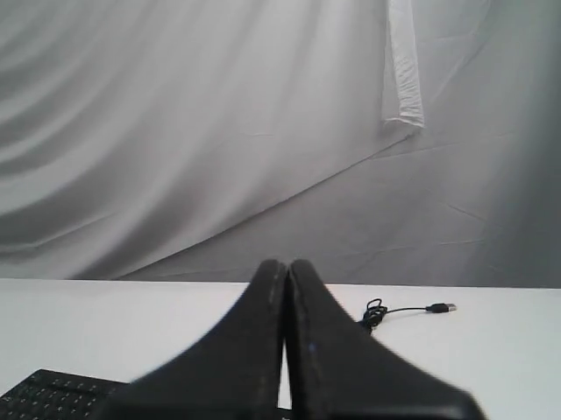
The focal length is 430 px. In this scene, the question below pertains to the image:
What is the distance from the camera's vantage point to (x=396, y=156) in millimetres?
1084

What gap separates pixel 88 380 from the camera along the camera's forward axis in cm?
50.6

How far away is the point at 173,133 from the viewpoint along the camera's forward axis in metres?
1.119

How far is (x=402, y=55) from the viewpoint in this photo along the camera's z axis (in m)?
1.002

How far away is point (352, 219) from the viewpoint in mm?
1145

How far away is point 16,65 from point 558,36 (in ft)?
4.264

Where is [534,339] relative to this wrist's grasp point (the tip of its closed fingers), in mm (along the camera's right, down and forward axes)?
(303, 142, 402)

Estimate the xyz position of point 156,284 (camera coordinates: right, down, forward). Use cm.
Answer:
(-23.3, 17.3, 81.7)

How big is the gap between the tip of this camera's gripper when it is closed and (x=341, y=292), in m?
0.608

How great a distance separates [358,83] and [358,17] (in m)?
0.147

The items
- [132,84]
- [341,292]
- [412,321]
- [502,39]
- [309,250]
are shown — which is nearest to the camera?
[412,321]

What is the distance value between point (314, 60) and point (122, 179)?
59.3cm

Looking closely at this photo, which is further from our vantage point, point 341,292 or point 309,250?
point 309,250

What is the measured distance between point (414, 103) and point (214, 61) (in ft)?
1.618

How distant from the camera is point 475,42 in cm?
99.6

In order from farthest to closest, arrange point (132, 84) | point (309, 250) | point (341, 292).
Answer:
point (309, 250)
point (132, 84)
point (341, 292)

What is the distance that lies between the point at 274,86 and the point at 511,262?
0.739 meters

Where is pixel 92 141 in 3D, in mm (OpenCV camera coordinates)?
(-500, -138, 1159)

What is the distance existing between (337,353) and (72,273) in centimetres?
133.2

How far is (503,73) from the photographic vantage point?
0.996 meters

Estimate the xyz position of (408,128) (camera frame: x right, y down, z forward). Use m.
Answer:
(0.313, -0.158, 1.052)

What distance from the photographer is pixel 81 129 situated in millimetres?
1159

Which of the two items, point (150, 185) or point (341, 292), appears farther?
point (150, 185)

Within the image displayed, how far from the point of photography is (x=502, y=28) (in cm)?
97.7

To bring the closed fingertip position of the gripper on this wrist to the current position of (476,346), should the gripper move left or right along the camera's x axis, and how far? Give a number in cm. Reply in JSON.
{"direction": "right", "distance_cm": 23.2}

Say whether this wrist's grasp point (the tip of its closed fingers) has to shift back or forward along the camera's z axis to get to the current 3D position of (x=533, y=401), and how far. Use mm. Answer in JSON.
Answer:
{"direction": "forward", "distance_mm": 302}
